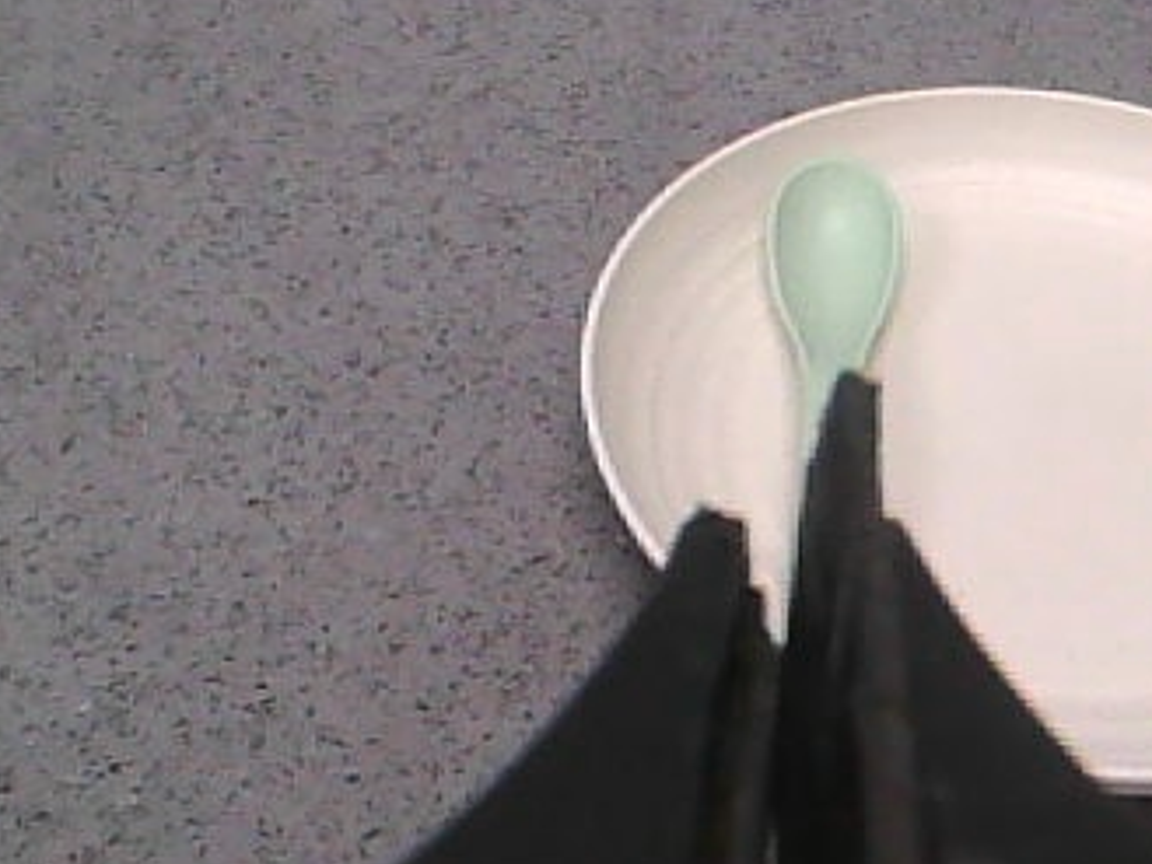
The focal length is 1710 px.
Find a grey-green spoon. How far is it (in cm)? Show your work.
Pixel: (835, 218)
Edge pixels: (779, 306), (891, 306)
Span in pixels = 891 - 779 = 112 px
Actual span ≈ 2.9 cm
Depth = focal length * actual span / span in pixels = 1710 * 2.9 / 112 = 44.3 cm
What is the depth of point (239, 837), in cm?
33.2
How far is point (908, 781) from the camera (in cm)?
8.4
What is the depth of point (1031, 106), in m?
0.490
